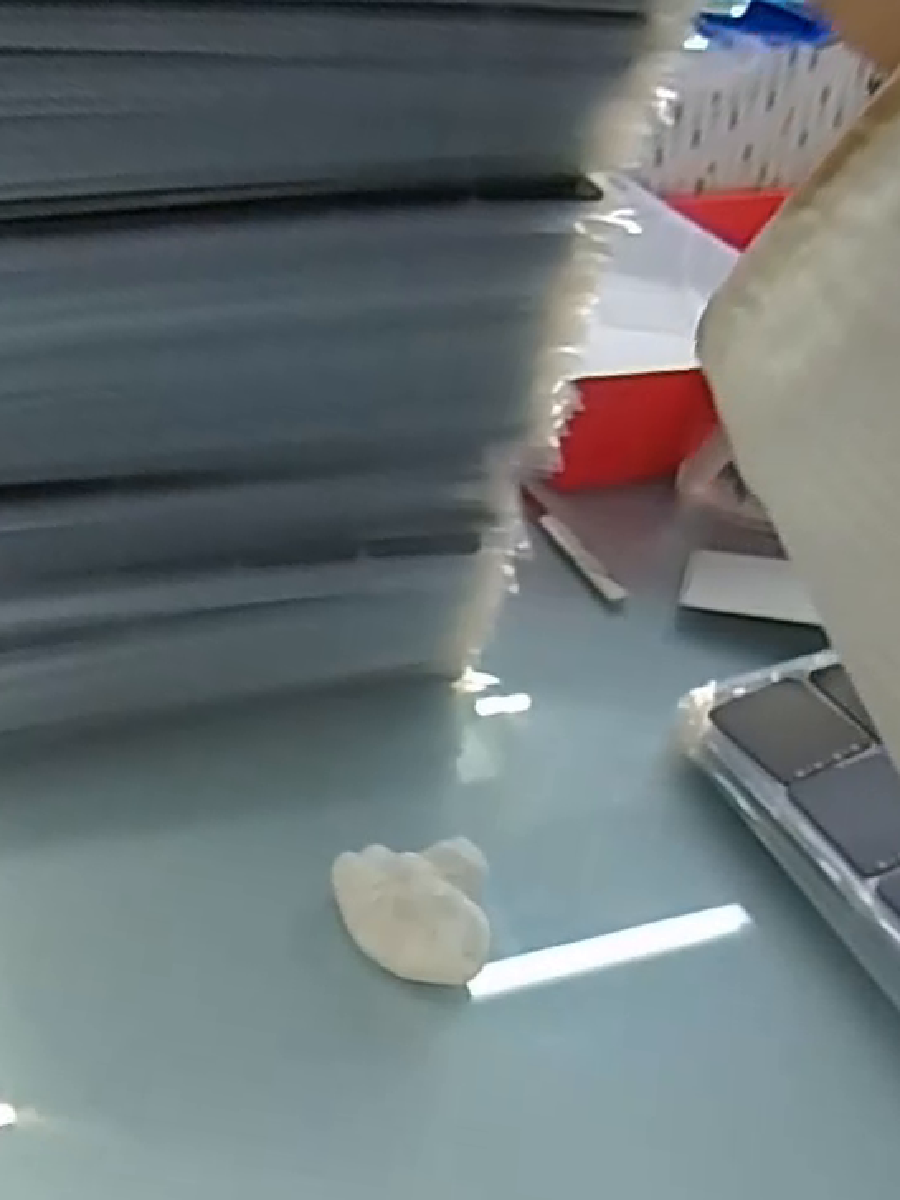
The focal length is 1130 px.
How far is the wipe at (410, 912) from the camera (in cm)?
43.7
